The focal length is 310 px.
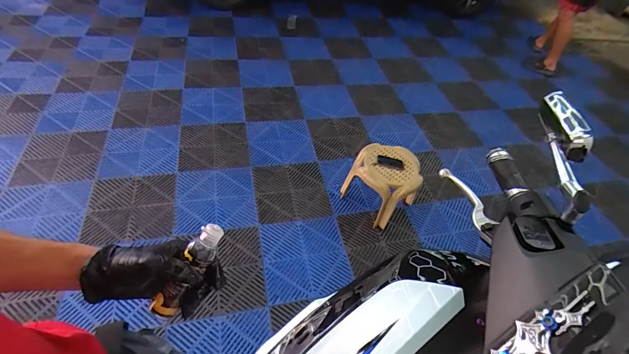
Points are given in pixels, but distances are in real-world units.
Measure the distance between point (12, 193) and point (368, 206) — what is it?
1651mm

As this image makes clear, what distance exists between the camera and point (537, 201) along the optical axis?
0.42m

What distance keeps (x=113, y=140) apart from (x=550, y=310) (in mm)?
1871

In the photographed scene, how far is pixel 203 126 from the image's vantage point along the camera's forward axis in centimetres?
175.5

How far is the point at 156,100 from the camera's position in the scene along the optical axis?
1794 mm

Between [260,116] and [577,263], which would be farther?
[260,116]

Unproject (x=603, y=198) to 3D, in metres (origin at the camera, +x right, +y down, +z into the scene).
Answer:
(1.842, 0.134, 1.986)

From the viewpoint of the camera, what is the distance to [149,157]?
1.60 meters

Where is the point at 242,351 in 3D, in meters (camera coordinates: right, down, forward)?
(-0.267, 0.645, 1.150)

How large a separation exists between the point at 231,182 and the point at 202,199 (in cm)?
16.6

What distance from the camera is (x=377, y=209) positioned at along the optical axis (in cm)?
161.8

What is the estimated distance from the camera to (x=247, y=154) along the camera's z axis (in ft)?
5.86

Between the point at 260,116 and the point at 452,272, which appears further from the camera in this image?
the point at 260,116

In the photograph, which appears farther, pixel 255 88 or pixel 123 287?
pixel 255 88

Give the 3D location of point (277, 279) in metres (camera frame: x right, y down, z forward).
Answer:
(-0.161, 0.441, 1.340)

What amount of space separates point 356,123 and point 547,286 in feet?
5.90

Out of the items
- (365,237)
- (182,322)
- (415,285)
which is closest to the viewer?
(415,285)

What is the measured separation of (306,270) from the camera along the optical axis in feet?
4.51

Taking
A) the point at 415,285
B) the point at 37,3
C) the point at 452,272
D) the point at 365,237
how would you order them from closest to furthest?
the point at 415,285, the point at 452,272, the point at 365,237, the point at 37,3

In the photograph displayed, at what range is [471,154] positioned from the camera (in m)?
1.88

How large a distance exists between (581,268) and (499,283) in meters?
0.08

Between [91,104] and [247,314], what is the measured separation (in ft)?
4.77

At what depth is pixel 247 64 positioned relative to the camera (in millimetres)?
2061
